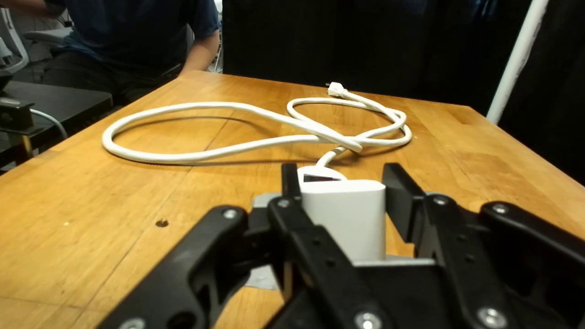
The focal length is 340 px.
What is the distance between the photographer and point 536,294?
10.7cm

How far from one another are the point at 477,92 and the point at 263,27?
21.92 inches

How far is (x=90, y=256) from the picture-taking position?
21.8 centimetres

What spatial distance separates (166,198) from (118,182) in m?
0.053

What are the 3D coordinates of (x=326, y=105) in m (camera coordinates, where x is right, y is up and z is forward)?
(0.060, 0.111, 0.615)

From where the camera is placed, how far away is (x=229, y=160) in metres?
0.365

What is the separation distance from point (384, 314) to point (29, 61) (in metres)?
2.967

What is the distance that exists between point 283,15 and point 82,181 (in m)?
0.658

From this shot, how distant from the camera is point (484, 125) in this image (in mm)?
631

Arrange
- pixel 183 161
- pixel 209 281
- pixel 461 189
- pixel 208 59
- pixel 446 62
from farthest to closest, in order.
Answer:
pixel 208 59, pixel 446 62, pixel 461 189, pixel 183 161, pixel 209 281

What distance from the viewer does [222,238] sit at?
4.02 inches

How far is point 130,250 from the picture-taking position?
0.744ft

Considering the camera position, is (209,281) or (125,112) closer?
(209,281)

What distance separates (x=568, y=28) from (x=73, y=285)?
886 millimetres

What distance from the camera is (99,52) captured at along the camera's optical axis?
39.89 inches

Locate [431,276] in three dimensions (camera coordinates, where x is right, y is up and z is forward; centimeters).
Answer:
(3.7, -3.0, 9.0)

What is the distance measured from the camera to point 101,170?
1.037ft

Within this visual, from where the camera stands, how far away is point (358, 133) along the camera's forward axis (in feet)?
1.650

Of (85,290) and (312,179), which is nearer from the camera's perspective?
(85,290)

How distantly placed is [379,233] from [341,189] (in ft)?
0.093

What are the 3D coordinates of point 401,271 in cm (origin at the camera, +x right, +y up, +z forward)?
(3.0, -2.9, 9.2)

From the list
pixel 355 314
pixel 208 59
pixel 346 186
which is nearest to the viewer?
pixel 355 314

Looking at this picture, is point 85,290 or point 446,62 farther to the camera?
point 446,62
